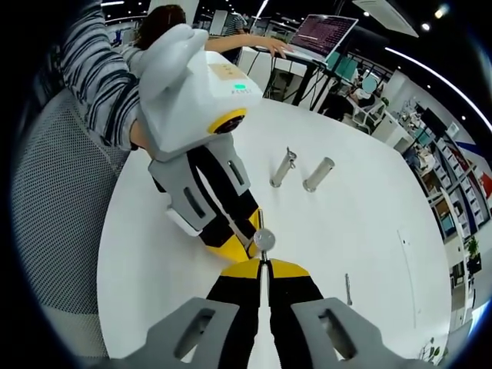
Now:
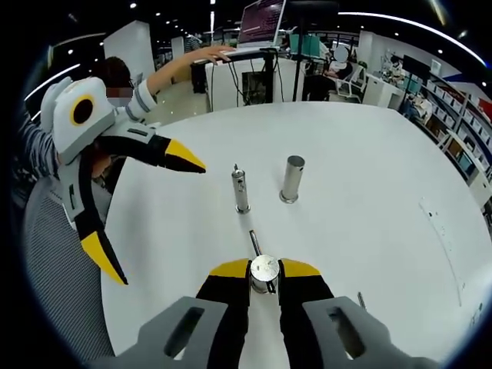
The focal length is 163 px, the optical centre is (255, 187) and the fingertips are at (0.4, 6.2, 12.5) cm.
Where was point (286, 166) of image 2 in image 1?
[320, 163]
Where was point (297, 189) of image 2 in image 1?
[319, 182]
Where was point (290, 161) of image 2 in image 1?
[326, 160]
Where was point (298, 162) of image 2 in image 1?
[331, 163]
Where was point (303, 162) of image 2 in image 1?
[333, 164]
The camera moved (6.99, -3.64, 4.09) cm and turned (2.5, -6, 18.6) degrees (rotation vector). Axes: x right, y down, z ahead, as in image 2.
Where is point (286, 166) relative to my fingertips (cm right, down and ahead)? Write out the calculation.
Match in image 1: (320, 163)
Lens distortion: too large to triangulate
Depth ≈ 18.0 cm
Right of the camera = (x − centre x) × depth / focal length = (286 − 255) × 18.0 / 163 = 3.4 cm
Down from the camera = (y − centre y) × depth / focal length = (166 − 187) × 18.0 / 163 = -2.3 cm
Offset = (right, down, depth) − fingertips = (3.4, -2.3, 18.0) − (0.4, 6.2, 12.5) = (3.0, -8.5, 5.5) cm
Is that point where the fingertips would close? no
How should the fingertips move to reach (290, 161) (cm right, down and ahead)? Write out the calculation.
Match in image 1: (326, 160)
Lens distortion: too large to triangulate
Depth ≈ 17.1 cm
Right of the camera = (x − centre x) × depth / focal length = (290 − 255) × 17.1 / 163 = 3.7 cm
Down from the camera = (y − centre y) × depth / focal length = (161 − 187) × 17.1 / 163 = -2.7 cm
Offset = (right, down, depth) − fingertips = (3.7, -2.7, 17.1) − (0.4, 6.2, 12.5) = (3.3, -8.9, 4.6) cm
Is that point where the fingertips would close? no
